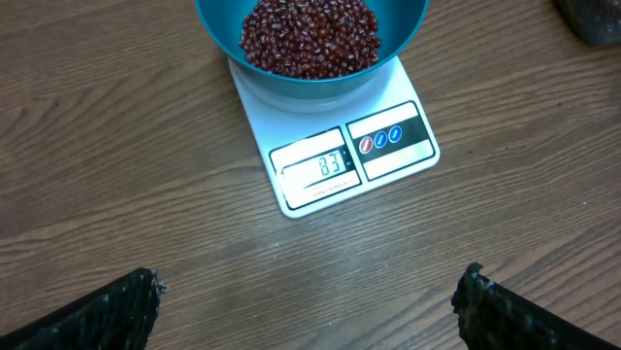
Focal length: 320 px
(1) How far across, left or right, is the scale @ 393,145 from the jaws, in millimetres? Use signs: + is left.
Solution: -73
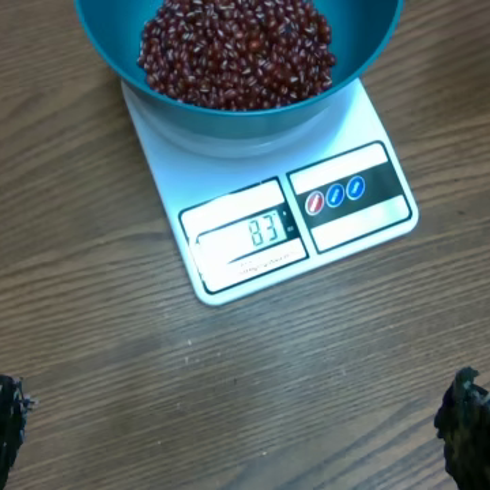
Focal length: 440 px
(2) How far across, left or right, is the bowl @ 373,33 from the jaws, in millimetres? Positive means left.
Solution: -71
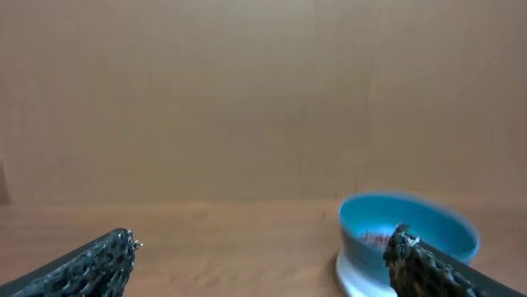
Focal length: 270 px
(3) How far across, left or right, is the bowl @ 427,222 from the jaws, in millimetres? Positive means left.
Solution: -251
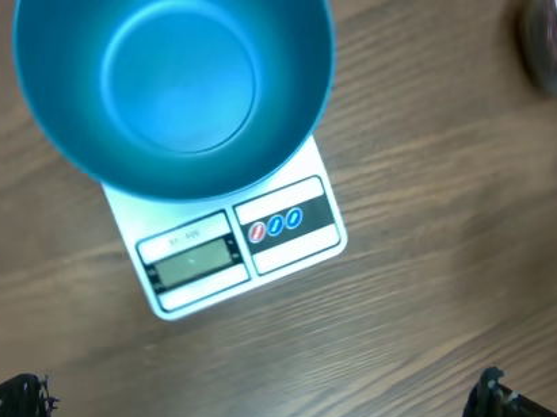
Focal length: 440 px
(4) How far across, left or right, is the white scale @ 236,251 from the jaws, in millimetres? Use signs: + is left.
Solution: 19
